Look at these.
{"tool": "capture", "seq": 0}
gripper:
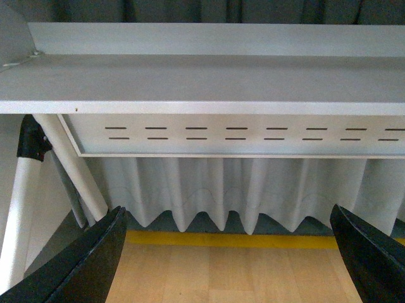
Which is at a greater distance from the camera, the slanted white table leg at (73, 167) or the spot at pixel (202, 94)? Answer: The slanted white table leg at (73, 167), it's more distant.
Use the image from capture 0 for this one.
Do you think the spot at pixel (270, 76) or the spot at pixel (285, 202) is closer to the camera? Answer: The spot at pixel (270, 76) is in front.
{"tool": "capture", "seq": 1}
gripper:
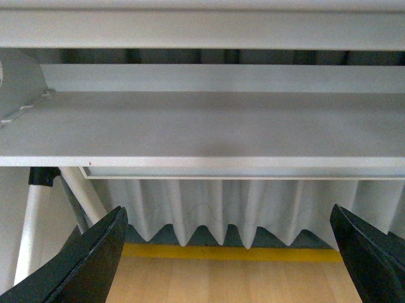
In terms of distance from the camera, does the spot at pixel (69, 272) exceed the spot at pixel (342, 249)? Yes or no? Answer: No.
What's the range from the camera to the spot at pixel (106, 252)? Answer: Close to 8.2 cm.
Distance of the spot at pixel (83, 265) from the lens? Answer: Looks like 7.0 cm.
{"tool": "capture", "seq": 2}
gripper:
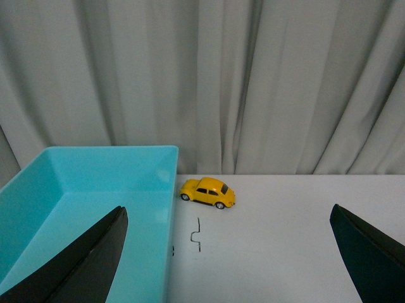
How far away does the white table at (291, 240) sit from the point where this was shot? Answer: I'd estimate 41.3 cm.
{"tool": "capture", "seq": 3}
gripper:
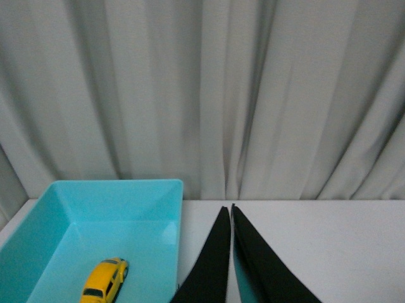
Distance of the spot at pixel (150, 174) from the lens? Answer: I'd estimate 51.4 cm.
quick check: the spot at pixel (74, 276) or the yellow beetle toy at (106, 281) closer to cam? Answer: It's the yellow beetle toy at (106, 281).
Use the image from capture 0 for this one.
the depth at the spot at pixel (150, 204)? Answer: I'd estimate 78.4 cm.
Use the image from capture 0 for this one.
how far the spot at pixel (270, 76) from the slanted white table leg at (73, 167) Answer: Just about 46.8 cm.
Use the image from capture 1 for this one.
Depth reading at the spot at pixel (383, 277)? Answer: Its depth is about 7.3 cm.
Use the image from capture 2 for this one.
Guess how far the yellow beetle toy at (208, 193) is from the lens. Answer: It's about 46.1 cm away.
